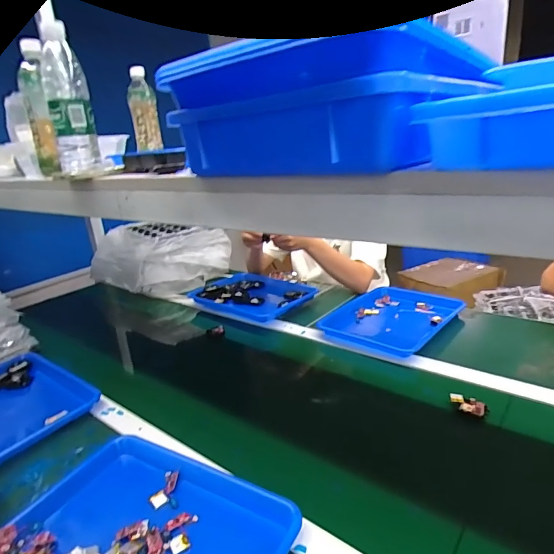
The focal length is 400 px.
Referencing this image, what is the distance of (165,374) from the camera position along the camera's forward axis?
1293 mm

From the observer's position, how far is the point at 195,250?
1.32 meters

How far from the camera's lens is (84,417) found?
708 mm

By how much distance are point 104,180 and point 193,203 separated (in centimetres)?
16.8

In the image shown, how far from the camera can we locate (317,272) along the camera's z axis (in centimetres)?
134.1

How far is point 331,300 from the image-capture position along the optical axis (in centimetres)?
111.1

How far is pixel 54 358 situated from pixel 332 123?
0.99m

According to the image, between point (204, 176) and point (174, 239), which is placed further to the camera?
point (174, 239)

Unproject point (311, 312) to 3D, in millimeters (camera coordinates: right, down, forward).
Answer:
(93, 96, 1078)

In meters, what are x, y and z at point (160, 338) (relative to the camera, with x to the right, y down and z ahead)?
(-0.375, 0.198, 1.285)

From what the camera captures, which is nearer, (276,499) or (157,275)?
(276,499)

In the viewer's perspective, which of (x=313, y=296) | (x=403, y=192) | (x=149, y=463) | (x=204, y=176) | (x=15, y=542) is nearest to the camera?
(x=403, y=192)

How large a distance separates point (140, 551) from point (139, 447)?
0.18m

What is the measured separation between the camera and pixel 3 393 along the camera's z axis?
0.83 meters

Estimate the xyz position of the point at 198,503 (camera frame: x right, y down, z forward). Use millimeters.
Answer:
(-102, 294, 519)

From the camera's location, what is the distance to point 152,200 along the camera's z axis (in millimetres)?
476

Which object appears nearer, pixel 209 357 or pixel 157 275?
pixel 157 275

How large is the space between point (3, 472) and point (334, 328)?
0.67 metres

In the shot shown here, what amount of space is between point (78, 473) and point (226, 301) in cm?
58.7

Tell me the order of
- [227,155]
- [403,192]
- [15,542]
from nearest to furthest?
1. [403,192]
2. [227,155]
3. [15,542]

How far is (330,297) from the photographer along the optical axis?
1118 millimetres

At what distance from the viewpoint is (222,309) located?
42.90 inches

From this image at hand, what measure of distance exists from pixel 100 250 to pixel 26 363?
52.4cm
